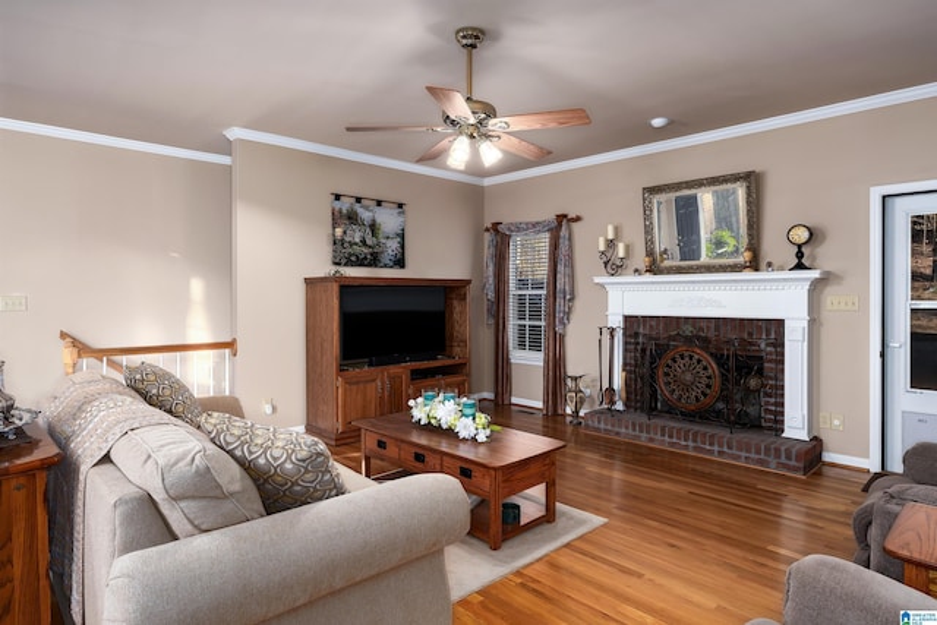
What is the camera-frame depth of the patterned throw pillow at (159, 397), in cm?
256.2
